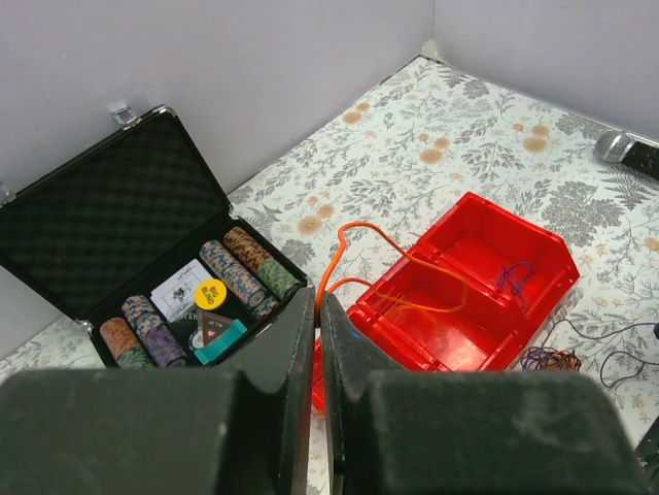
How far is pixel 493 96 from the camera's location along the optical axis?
0.81 meters

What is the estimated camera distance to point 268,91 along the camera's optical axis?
0.71 m

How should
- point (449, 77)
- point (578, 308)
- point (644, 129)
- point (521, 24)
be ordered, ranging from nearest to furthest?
1. point (578, 308)
2. point (644, 129)
3. point (521, 24)
4. point (449, 77)

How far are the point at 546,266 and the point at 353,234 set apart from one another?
287 millimetres

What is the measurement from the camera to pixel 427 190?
698 millimetres

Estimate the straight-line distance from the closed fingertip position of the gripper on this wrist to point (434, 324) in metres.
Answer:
0.44

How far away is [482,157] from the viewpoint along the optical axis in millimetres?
721

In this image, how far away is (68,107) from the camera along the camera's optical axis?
0.51 metres

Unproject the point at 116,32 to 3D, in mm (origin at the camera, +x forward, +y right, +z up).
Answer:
(504, -258, 276)

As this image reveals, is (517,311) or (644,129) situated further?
(644,129)

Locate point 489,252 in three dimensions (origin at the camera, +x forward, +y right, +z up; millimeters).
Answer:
(603, 252, -1)

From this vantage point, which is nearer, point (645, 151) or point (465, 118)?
point (645, 151)

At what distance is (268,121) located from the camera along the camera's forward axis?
0.75 meters

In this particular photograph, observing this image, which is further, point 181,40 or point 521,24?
point 521,24

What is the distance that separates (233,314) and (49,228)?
273mm

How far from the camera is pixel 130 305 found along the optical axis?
611 millimetres

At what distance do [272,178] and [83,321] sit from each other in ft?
1.32

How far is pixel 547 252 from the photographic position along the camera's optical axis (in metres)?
0.53

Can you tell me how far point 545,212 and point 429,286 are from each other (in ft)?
0.77

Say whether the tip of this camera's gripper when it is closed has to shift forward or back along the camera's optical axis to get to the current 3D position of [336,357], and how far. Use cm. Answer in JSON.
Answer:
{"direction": "back", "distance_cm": 6.5}

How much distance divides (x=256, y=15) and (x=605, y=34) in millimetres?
574

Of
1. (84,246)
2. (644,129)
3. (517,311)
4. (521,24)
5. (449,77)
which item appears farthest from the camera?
(449,77)

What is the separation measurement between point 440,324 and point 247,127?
18.45 inches

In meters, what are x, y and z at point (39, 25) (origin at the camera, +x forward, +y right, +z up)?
(0.451, -0.318, 0.255)

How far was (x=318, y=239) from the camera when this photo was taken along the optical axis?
0.68m

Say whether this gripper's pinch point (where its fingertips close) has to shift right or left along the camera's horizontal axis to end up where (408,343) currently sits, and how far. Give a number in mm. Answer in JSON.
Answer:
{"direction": "right", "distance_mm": 102}

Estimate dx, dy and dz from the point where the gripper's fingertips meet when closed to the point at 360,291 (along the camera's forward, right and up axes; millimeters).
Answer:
(459, 61, -42)
